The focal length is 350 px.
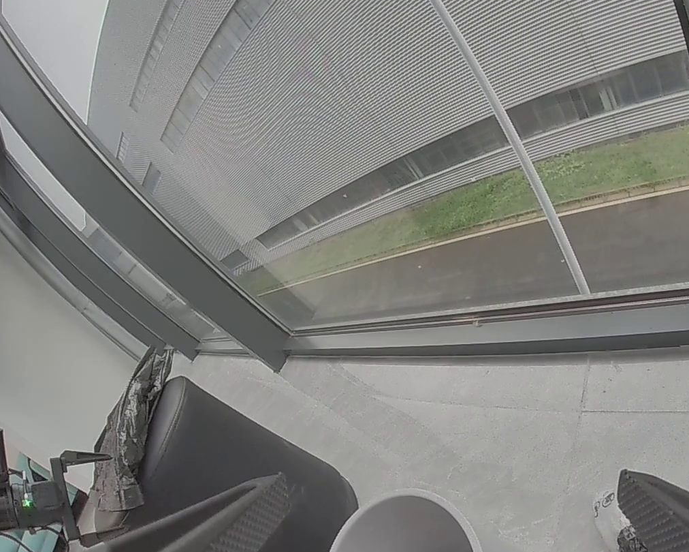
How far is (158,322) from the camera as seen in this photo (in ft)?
7.544

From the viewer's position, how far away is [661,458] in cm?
33.4

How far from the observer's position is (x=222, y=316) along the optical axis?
4.143 feet

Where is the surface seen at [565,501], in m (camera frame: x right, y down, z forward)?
(0.324, 0.355, 0.406)

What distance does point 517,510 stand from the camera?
1.486 ft

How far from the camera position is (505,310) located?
0.707 metres

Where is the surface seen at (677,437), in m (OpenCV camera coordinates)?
(0.479, 0.242, 0.332)

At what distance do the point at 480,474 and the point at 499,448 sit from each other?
61 millimetres

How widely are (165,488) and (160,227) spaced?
0.912 meters

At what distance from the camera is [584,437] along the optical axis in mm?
449

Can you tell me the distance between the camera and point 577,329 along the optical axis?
0.551 metres

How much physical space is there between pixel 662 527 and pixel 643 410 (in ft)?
1.812

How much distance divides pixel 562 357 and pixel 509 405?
143mm

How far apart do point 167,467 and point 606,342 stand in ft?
2.413

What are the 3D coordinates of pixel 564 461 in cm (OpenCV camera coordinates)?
(34.5, 30.6, 44.8)

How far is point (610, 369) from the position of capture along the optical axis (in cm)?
48.8

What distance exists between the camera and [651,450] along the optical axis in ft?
1.160
